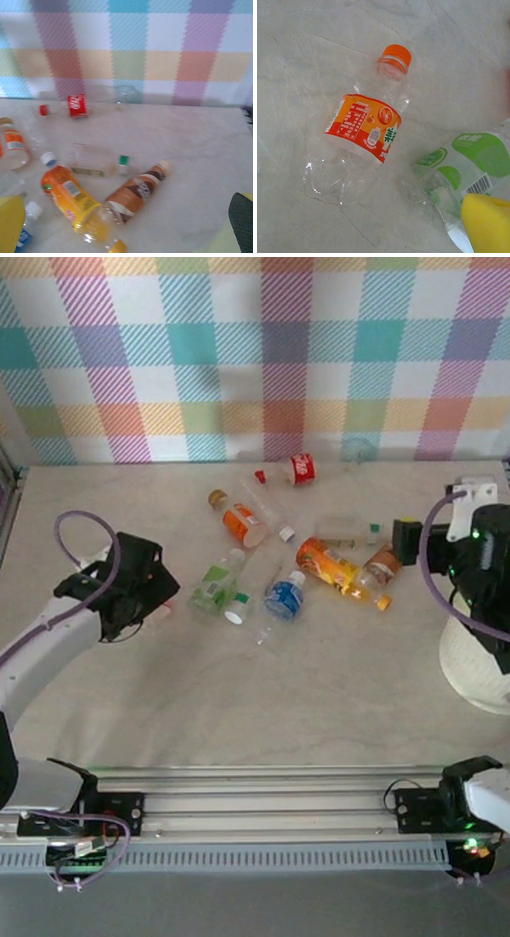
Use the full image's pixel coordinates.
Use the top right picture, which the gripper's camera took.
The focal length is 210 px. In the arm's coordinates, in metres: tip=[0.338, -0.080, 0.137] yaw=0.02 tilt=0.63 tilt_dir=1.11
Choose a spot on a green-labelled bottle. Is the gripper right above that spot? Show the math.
Green-labelled bottle: pixel (477, 158)
Where the gripper would land: (318, 173)
Error right in the image: about 0.137 m
Error up in the image: about 0.014 m
Image right, in the arm's axes = (cos(yaw), sin(yaw)) = (cos(0.02), sin(0.02)) = (1.000, 0.020)
Image up, in the arm's axes = (-sin(yaw), cos(yaw)) = (-0.020, 1.000)
Move = error right * image right + error up * image up = 0.137 * (1.000, 0.020) + 0.014 * (-0.020, 1.000) = (0.137, 0.017) m
Goal = tip + move = (0.338, -0.080) + (0.137, 0.017) = (0.475, -0.063) m
Length of the move = sqrt(0.137^2 + 0.017^2) = 0.138 m
Lined up (within 0.02 m)? 0.138 >= 0.02, so no
